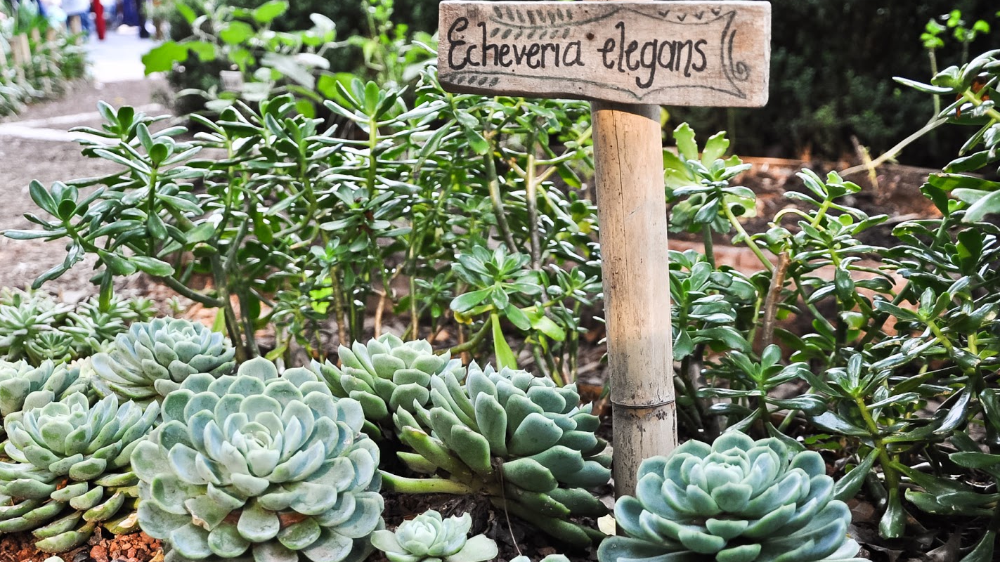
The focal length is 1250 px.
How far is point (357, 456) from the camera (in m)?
0.841
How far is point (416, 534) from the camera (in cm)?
81.5
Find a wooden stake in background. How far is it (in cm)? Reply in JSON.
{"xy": [627, 148], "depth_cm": 84.5}
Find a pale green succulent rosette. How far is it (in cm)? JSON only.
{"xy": [735, 540], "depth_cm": 77.9}
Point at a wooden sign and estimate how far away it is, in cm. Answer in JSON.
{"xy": [609, 50], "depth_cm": 81.6}
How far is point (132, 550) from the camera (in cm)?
89.1
